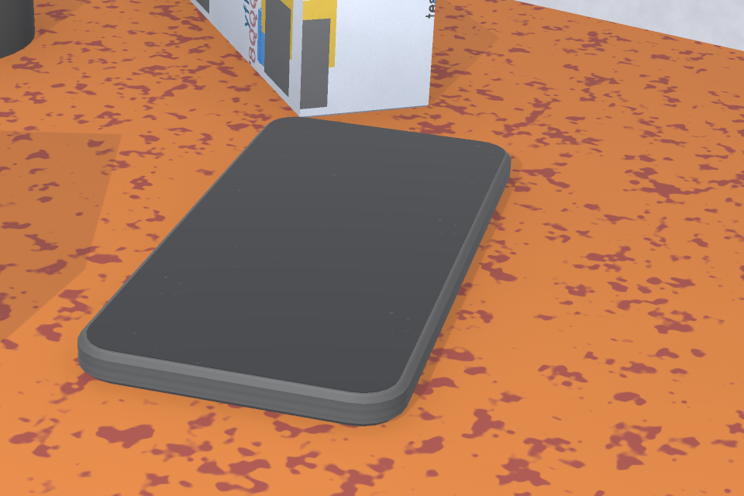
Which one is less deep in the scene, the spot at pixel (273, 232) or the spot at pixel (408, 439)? the spot at pixel (408, 439)
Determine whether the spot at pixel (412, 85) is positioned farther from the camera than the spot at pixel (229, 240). yes
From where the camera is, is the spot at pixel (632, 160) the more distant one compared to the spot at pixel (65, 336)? yes
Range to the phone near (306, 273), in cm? 38.0 centimeters
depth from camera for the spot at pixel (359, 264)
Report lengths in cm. 38.6 centimeters
